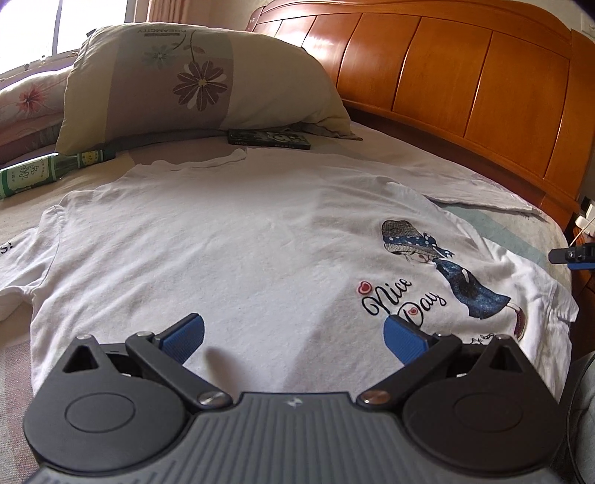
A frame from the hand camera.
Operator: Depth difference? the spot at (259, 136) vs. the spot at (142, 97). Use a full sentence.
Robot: Along the optical axis, the spot at (259, 136) is offset behind the spot at (142, 97) by 0.12 m.
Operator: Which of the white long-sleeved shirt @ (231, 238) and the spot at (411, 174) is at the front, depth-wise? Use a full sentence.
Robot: In the depth comparison of the white long-sleeved shirt @ (231, 238) and the spot at (411, 174), the closer one is the white long-sleeved shirt @ (231, 238).
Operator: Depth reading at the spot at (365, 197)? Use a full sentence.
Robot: The spot at (365, 197) lies at roughly 0.34 m from the camera.
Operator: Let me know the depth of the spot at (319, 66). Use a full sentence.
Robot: Measured from the camera, the spot at (319, 66) is 0.60 m away.
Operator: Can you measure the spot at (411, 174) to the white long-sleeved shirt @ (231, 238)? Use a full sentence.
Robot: Between the spot at (411, 174) and the white long-sleeved shirt @ (231, 238), the distance is 0.38 m.
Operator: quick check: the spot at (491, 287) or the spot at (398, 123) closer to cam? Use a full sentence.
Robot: Of the spot at (491, 287) and the spot at (398, 123), the camera is closer to the spot at (491, 287).
